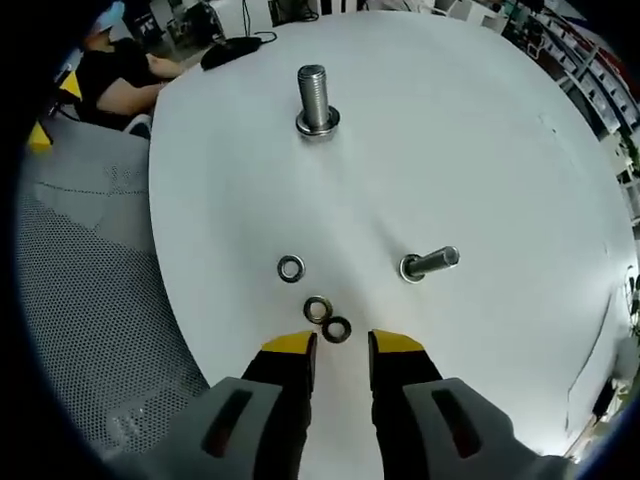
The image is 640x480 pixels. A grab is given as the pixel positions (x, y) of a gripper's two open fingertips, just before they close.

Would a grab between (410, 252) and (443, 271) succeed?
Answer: Yes

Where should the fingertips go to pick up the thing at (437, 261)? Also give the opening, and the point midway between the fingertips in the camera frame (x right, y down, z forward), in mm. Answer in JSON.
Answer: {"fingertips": [[389, 266], [460, 261]], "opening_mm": 45, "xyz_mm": [54, 14, 109]}

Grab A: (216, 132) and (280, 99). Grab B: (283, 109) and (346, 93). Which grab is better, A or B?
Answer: B

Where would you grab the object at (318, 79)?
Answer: [[280, 115], [347, 89]]

